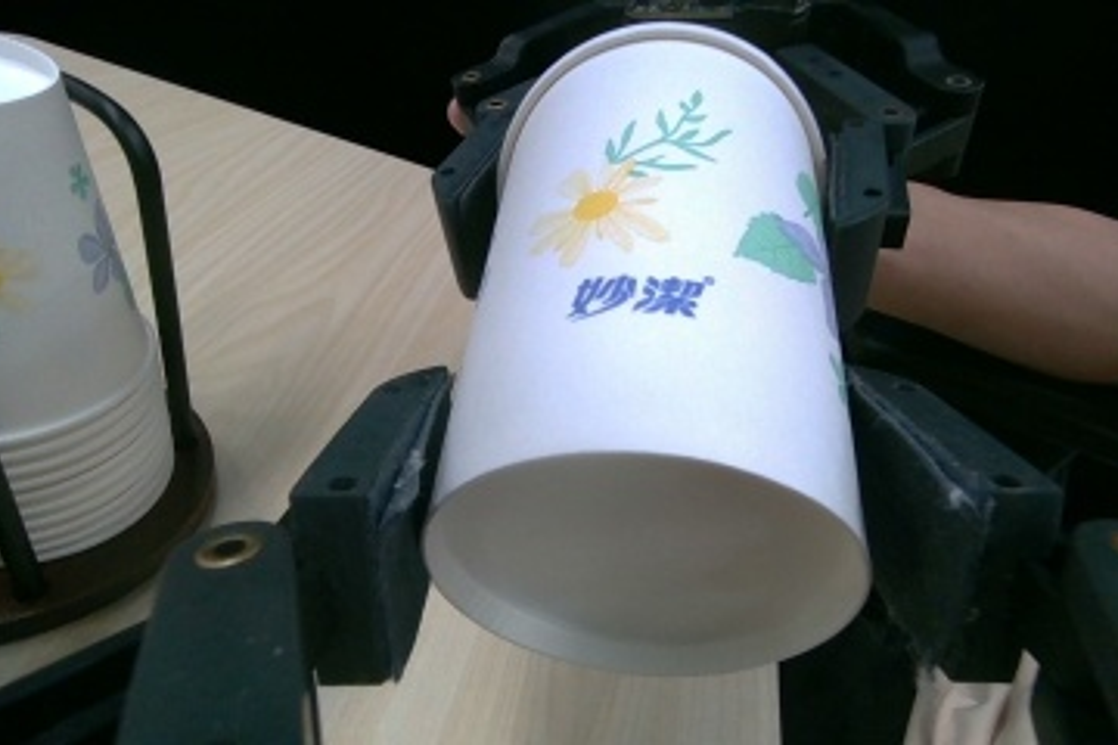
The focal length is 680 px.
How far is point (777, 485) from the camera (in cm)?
6.5
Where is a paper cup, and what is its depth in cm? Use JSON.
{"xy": [644, 538], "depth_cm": 7.3}
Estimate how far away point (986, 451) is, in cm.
7.0
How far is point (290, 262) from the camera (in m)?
0.37
